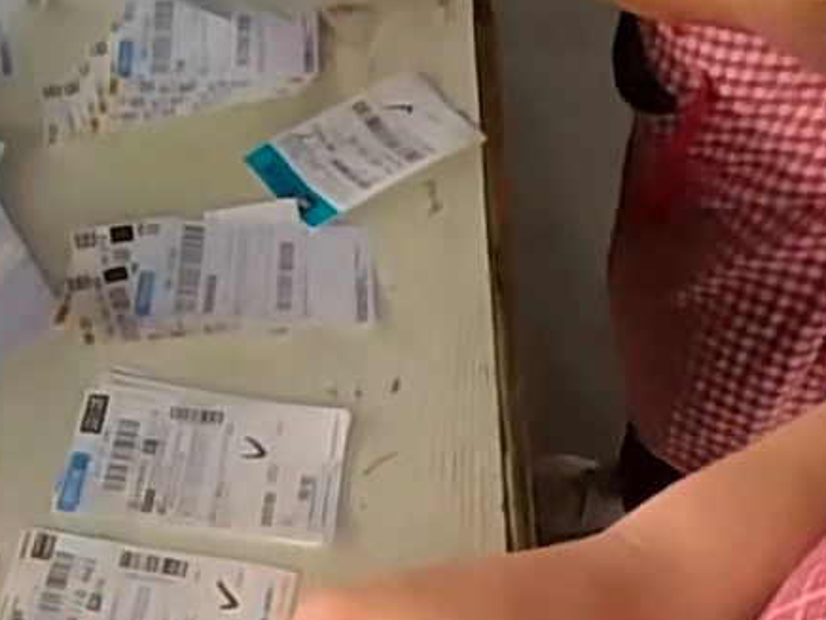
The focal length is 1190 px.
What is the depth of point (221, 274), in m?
0.66
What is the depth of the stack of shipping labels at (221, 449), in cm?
59.8
